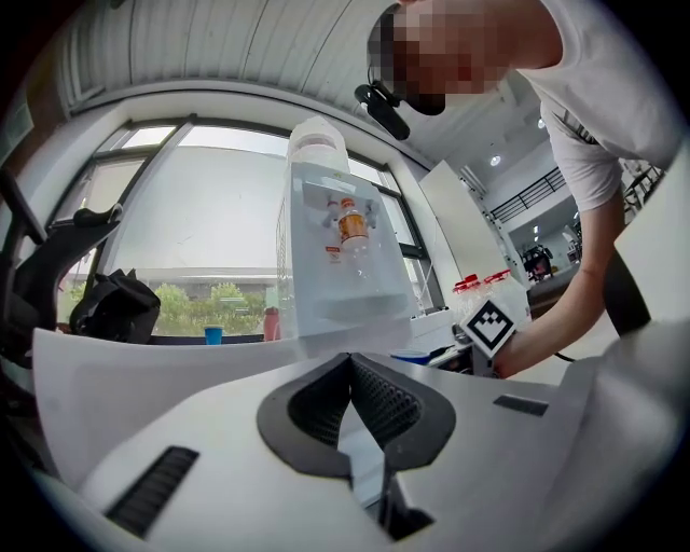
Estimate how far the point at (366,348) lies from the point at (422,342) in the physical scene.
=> 631 mm
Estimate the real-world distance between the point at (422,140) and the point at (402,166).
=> 889 mm
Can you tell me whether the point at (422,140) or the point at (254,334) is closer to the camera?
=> The point at (254,334)
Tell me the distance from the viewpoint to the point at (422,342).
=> 774 mm
